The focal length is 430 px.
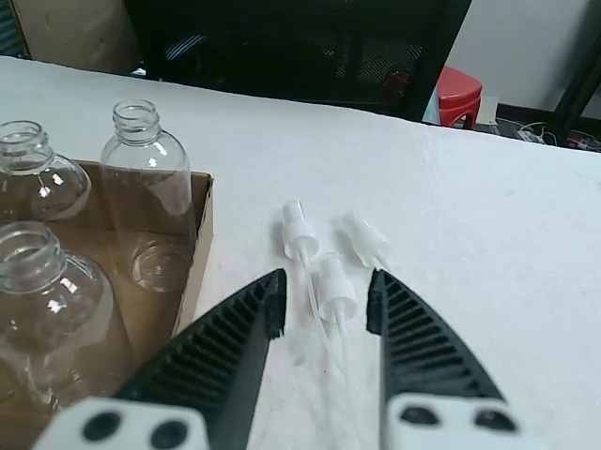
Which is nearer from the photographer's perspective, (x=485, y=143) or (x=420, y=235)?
(x=420, y=235)

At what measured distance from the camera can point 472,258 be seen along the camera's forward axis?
1.101ft

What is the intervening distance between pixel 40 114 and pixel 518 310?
452 millimetres

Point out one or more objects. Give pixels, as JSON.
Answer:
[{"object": "box wall", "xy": [202, 244]}]

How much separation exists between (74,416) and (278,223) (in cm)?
27.2

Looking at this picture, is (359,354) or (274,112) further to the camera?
(274,112)

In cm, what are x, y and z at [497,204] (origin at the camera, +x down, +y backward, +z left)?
(-1.4, -39.4, -18.6)

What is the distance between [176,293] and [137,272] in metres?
0.029

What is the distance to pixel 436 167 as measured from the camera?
432mm

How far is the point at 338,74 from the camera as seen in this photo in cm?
64.9

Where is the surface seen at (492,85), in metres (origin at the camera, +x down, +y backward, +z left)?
(-0.575, -1.830, -0.844)

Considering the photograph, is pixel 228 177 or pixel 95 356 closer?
pixel 95 356

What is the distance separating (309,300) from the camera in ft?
0.945

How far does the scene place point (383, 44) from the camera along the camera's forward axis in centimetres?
60.3

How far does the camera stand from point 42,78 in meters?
0.475

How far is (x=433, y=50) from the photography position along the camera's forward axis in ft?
1.934

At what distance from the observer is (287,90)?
680mm

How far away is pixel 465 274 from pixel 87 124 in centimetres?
36.6
